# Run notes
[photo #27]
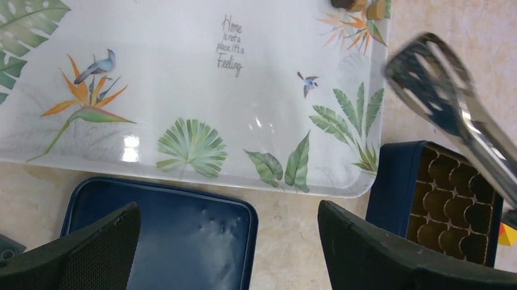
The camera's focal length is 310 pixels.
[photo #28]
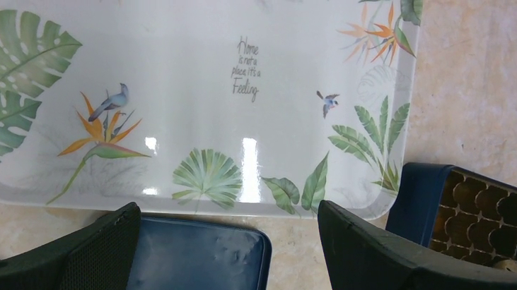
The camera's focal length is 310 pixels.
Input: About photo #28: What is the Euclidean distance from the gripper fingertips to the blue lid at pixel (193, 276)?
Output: 19.3 cm
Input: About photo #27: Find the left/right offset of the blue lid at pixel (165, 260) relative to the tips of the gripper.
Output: Left by 6.4 cm
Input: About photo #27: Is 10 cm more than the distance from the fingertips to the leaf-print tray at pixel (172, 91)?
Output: Nope
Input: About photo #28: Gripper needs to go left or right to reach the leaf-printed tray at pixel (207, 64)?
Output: Left
